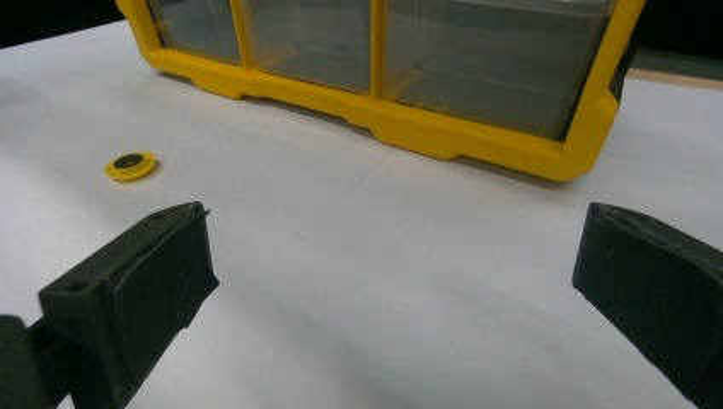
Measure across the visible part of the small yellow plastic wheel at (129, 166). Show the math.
Actual size ≈ 2.9 cm
Edges: (106, 171), (154, 162)
Apparent size = √((154 - 106)² + (171 - 162)²) = 49 px
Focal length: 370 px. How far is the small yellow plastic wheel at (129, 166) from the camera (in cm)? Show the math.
Distance = focal length × actual size / apparent size = 370 × 2.9 / 49 = 21.9 cm
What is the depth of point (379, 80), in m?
0.242
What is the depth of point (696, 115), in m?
0.279
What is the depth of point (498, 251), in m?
0.179
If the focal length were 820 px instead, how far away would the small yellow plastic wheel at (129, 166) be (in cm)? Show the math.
Distance = focal length × actual size / apparent size = 820 × 2.9 / 49 = 48.5 cm
